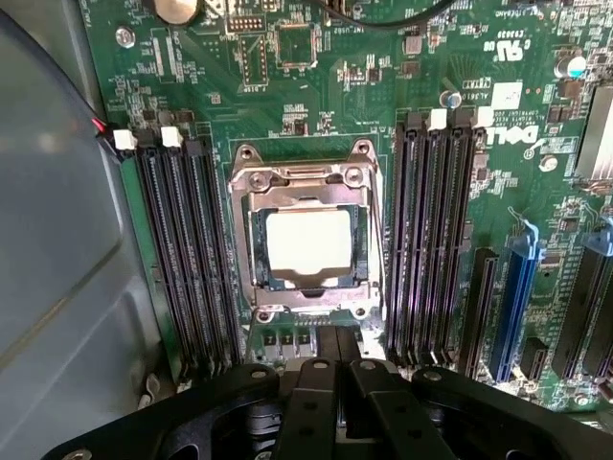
Prompt: Range to the spot at (593, 440)? Roughly is fine.
Response: approx. 7 cm

Prompt: Out of the spot at (186, 421) and the spot at (256, 200), which is closer in?
Response: the spot at (186, 421)

Prompt: How far are the spot at (434, 140) and the spot at (306, 209) from each other? Roughly is fine.
Response: approx. 7 cm

Prompt: From where this photo was taken, how far away is the spot at (306, 209)? Roughly is fine.
Response: approx. 19 cm

